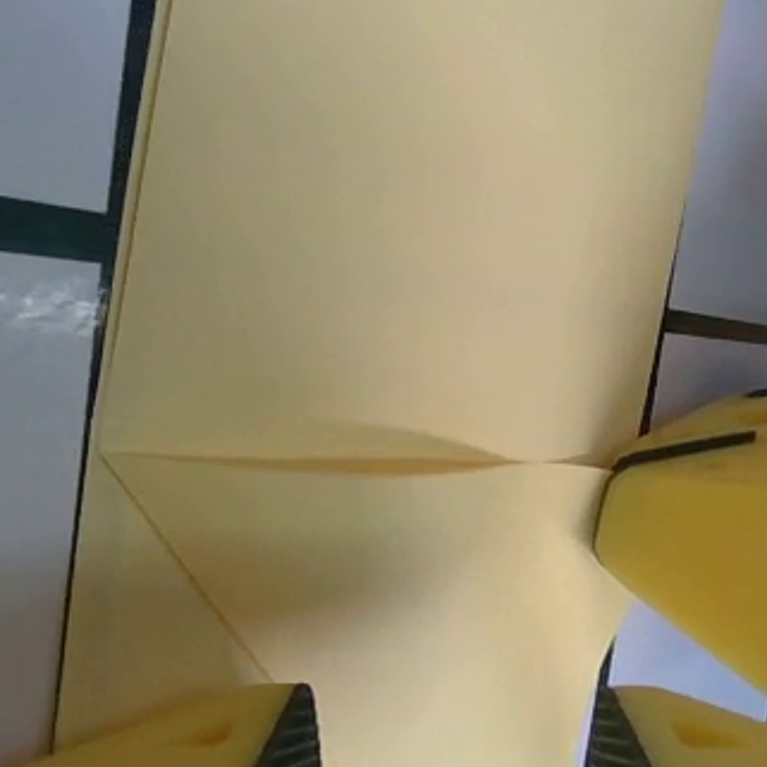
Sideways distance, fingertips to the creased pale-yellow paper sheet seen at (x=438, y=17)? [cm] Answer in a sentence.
It comes to 0.2 centimeters left.
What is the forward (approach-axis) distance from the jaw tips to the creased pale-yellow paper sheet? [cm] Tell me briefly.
Estimated 3.9 centimeters.
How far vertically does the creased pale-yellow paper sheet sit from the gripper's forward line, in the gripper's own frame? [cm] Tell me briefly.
6.2 centimeters up relative to the gripper axis.
